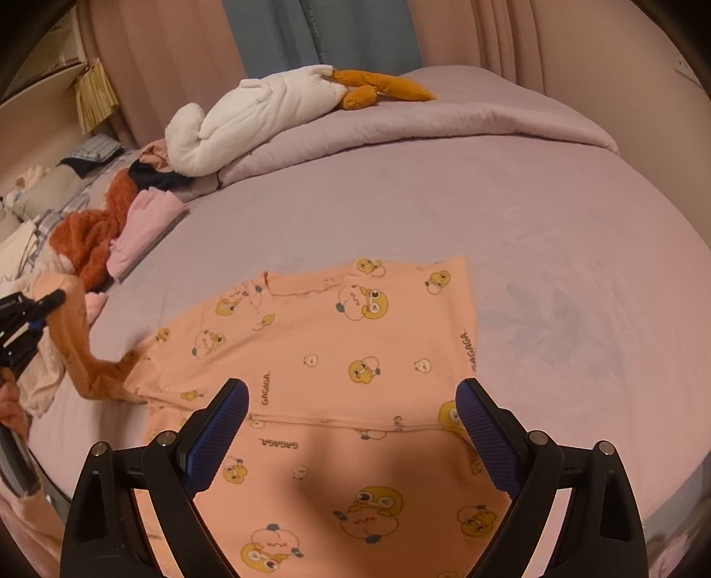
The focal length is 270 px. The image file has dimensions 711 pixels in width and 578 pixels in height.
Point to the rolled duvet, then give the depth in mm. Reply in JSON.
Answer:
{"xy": [400, 129], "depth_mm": 495}

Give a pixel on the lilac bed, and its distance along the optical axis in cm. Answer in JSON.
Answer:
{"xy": [556, 231], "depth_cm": 26.8}

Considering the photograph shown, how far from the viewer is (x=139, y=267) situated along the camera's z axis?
477mm

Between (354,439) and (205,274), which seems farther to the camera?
(205,274)

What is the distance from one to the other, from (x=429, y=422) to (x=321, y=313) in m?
0.144

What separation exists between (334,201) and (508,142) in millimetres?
410

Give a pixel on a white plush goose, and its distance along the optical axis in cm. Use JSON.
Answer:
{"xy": [262, 116], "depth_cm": 50.9}

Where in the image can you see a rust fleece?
(93, 236)

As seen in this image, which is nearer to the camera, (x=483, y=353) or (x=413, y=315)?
(x=483, y=353)

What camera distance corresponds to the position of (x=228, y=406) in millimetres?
91

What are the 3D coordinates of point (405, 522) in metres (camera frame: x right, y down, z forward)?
(0.033, 0.143, 0.138)

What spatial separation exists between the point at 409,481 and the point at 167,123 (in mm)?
1741

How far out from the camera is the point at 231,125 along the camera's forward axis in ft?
1.619

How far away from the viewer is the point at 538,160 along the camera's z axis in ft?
1.270

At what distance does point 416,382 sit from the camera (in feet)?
0.658

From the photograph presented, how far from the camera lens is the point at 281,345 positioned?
25.4cm

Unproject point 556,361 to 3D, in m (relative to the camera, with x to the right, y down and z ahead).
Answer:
(0.167, 0.046, 0.180)

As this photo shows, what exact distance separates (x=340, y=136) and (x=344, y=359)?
1.653ft

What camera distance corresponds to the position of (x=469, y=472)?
146 millimetres

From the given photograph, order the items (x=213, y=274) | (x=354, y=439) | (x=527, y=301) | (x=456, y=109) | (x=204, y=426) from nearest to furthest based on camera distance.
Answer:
1. (x=204, y=426)
2. (x=354, y=439)
3. (x=527, y=301)
4. (x=213, y=274)
5. (x=456, y=109)

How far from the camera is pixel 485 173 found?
0.380 meters

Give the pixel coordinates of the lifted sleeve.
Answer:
(71, 338)
